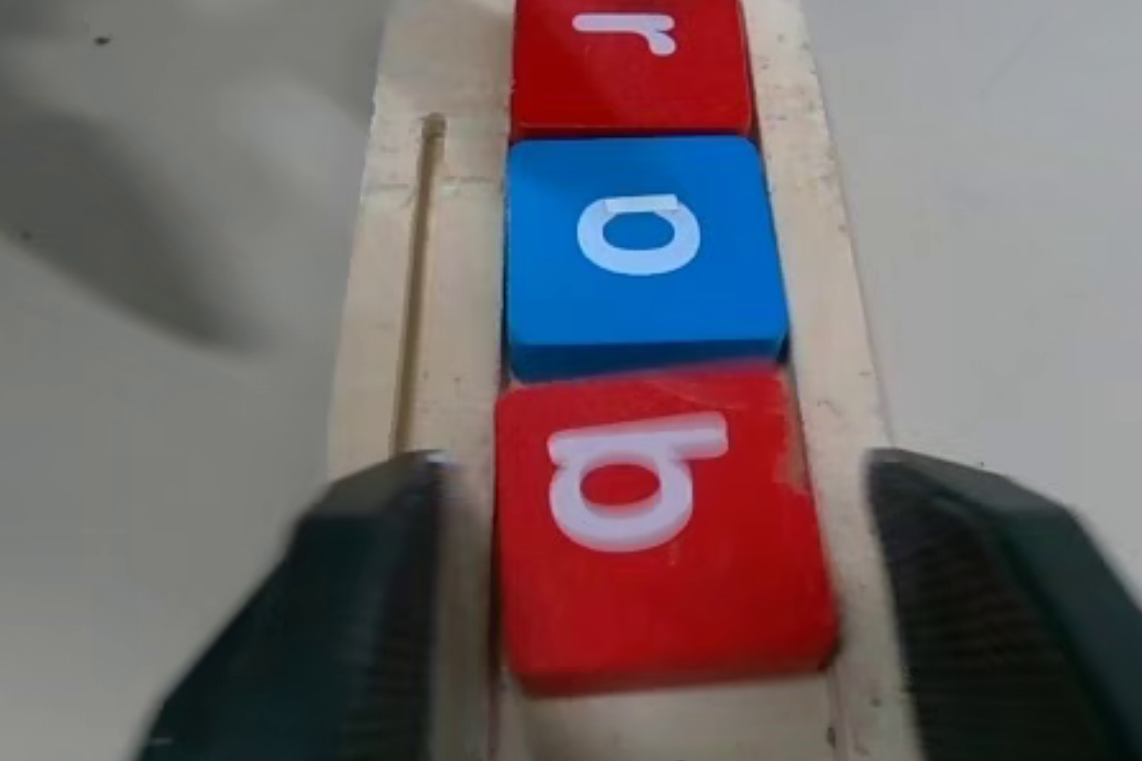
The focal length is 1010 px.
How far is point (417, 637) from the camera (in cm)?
8.9
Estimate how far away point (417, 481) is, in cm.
9.6
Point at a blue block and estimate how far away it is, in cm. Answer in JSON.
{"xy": [642, 264], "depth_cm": 11.4}
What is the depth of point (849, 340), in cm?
11.5
